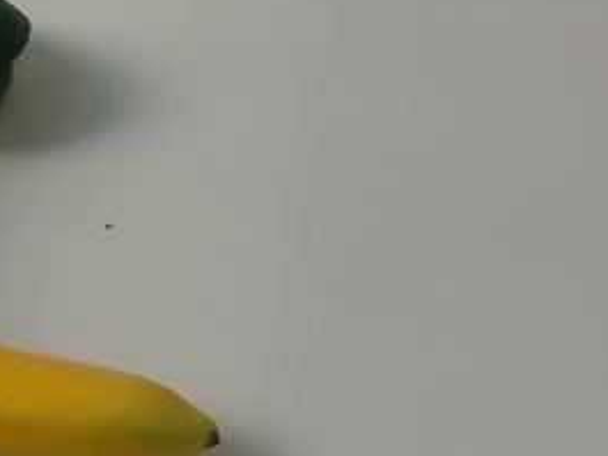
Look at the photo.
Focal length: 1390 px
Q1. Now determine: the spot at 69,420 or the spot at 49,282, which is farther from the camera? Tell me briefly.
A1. The spot at 49,282, I'd say.

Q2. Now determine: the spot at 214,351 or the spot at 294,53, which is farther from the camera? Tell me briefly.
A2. The spot at 294,53, I'd say.

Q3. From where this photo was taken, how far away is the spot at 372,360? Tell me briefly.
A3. 48.1 centimetres, roughly.

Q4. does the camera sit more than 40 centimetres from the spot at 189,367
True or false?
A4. true

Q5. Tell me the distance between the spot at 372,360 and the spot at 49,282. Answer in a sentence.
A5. It's about 12.0 centimetres.

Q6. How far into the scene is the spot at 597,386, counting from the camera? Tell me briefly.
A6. Approximately 47.2 centimetres.

